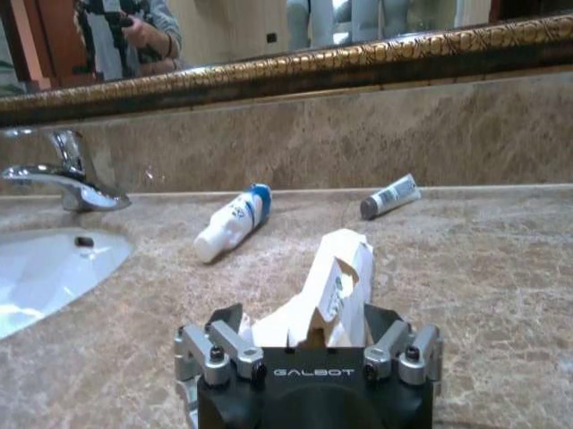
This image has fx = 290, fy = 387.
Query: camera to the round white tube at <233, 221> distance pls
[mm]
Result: 358
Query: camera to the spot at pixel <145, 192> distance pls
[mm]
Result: 625
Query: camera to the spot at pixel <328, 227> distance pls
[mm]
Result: 389
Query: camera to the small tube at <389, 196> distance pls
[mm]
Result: 412
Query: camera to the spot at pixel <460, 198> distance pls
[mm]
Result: 429
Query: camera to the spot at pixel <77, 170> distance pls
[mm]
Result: 538
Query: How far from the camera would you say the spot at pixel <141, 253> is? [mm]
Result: 382
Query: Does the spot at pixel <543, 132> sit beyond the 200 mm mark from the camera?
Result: yes
